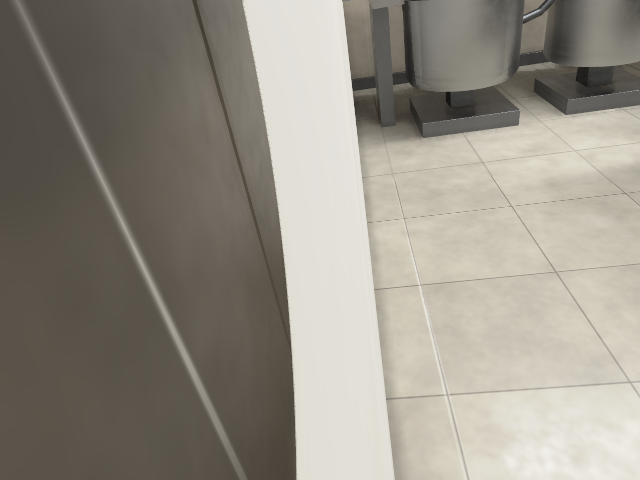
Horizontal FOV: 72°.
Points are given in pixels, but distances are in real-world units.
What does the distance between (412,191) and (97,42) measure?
2.132 m

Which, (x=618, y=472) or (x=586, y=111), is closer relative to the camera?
(x=618, y=472)

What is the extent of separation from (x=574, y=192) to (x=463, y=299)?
94.0 centimetres

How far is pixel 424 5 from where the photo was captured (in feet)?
8.244

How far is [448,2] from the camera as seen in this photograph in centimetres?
242.6

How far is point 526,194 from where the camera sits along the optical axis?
6.963 feet

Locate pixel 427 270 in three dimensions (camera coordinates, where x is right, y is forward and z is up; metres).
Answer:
(0.433, 1.764, -0.123)

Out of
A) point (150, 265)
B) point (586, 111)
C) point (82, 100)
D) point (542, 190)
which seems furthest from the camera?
point (586, 111)

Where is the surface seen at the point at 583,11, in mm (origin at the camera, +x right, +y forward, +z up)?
(1542, 2564, 1337)

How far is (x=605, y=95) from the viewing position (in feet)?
9.081

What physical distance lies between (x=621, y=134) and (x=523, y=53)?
173.0 cm

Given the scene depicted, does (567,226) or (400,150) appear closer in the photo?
(567,226)

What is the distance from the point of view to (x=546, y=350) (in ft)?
4.451

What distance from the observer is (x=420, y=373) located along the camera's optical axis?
1358mm

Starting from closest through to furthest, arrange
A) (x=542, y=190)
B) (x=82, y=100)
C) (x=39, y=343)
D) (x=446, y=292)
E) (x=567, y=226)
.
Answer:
(x=39, y=343) → (x=82, y=100) → (x=446, y=292) → (x=567, y=226) → (x=542, y=190)

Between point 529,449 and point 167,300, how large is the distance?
1.119 metres

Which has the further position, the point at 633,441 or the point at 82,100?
the point at 633,441

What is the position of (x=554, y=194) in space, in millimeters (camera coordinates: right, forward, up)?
(1116, 2084, 216)

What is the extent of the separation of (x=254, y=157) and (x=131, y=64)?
0.356 metres

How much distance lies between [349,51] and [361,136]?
1.268 meters

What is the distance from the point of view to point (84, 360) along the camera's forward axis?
0.244m

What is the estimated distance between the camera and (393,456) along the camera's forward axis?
115.5 cm

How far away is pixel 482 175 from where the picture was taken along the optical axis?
2348 mm
